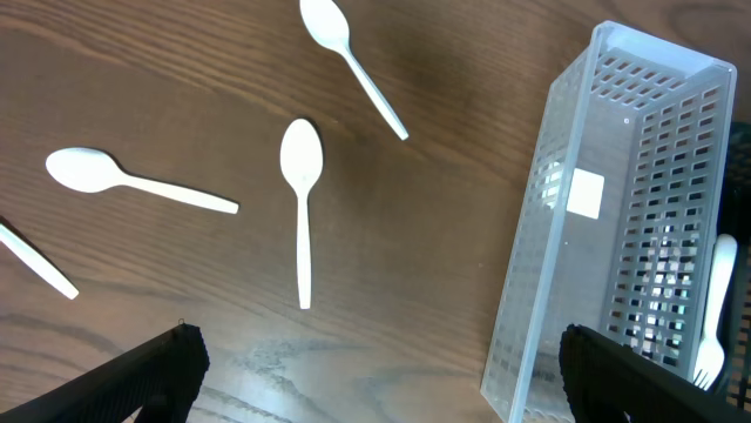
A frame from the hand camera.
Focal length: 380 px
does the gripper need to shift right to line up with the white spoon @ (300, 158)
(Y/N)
N
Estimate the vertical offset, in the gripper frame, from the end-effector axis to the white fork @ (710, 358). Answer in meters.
Move the gripper 0.214 m down.
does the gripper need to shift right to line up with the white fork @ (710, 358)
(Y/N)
Y
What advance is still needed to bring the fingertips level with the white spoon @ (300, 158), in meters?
That'd be 0.264 m.
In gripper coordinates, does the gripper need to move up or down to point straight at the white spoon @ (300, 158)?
It's down in the gripper's frame.
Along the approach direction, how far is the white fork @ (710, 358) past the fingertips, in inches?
I'd say 7.6 in.
